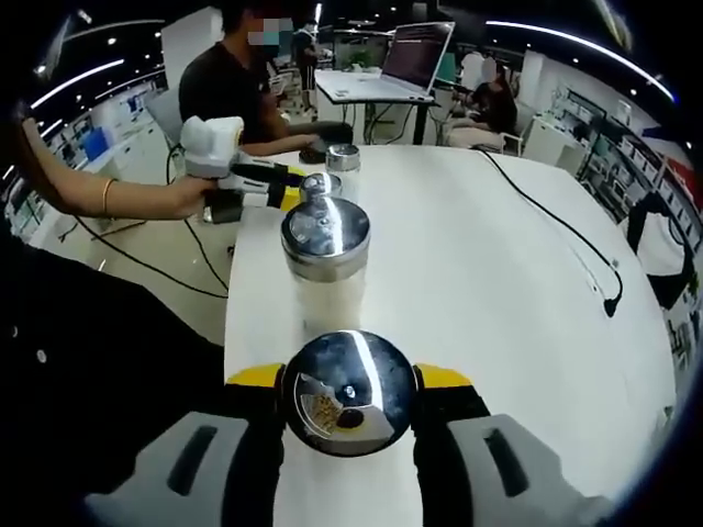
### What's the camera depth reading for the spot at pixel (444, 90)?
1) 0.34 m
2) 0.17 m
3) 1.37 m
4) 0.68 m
3)

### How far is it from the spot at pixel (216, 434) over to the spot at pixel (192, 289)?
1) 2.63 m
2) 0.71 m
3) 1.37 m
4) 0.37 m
3)

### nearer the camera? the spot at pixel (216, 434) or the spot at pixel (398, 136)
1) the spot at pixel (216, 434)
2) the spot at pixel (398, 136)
1)

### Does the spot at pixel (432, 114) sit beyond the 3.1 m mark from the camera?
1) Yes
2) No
2)

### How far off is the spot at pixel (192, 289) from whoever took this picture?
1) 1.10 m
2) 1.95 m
1)

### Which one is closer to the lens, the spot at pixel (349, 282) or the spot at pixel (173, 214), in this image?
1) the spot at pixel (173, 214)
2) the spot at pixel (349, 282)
2)

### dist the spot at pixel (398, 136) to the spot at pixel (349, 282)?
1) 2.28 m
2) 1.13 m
1)

